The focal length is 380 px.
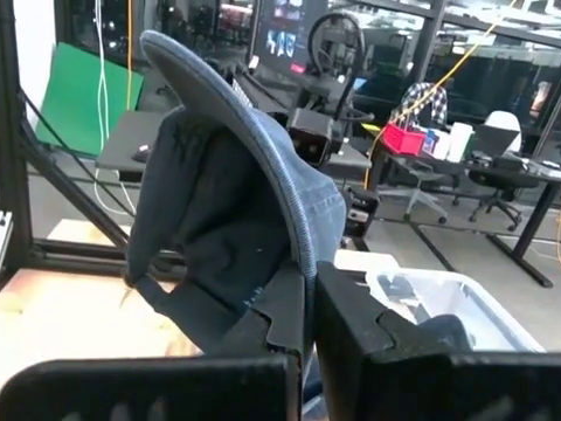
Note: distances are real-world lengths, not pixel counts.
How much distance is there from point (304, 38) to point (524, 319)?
2258 millimetres

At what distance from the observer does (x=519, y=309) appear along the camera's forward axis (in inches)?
97.28

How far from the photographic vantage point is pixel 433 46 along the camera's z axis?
3.613 meters

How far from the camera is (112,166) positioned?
998 mm

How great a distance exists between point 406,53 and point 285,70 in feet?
9.588

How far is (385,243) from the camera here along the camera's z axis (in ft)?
9.814

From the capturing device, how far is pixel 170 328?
0.593 metres

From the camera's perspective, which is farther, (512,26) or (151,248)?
(512,26)

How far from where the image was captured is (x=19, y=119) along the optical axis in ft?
1.810

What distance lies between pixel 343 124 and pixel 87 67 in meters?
3.476

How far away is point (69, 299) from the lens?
0.606m

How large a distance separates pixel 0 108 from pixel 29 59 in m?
3.171

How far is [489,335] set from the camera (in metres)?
0.550

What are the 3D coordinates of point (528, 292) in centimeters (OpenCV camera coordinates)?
(176.1, 58.4, 268.5)

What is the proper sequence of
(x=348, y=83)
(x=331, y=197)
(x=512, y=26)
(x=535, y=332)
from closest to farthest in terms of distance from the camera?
(x=331, y=197), (x=348, y=83), (x=535, y=332), (x=512, y=26)

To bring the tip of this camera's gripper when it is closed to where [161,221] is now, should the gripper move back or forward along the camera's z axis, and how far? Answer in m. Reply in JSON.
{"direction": "forward", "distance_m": 0.032}

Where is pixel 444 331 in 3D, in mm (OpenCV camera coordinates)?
(204, 150, 471)

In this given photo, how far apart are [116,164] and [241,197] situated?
3.204 feet

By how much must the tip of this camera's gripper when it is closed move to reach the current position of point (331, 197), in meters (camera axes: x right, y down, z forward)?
(0.008, -0.023, 0.020)

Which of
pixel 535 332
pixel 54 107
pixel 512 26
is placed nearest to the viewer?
pixel 535 332

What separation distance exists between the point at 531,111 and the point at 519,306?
2.381m

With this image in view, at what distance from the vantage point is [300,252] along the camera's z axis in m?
0.097

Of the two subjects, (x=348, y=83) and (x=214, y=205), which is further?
(x=348, y=83)

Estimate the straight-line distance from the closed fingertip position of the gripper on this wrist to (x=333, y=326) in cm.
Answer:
3.5

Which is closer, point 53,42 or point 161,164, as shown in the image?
point 161,164

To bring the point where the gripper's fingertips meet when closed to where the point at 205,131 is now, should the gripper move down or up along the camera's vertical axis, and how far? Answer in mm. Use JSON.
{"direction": "up", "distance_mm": 45}

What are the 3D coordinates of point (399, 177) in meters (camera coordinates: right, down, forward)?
(1.140, -0.322, 3.653)
